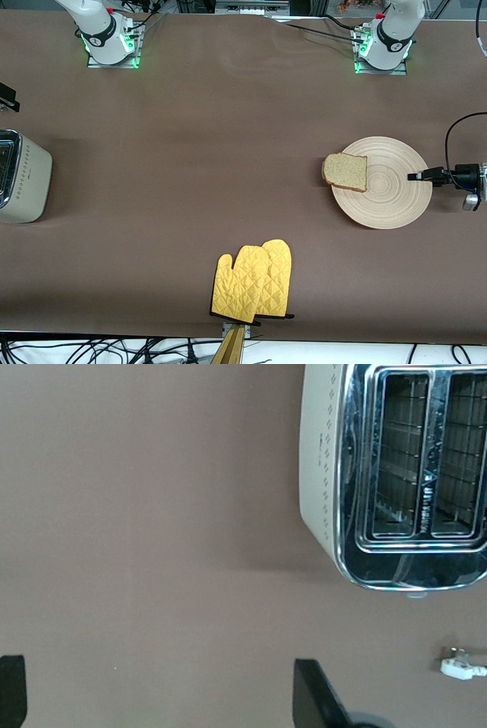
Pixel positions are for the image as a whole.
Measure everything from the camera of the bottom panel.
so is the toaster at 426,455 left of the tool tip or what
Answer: No
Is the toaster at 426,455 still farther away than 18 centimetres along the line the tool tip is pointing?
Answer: Yes
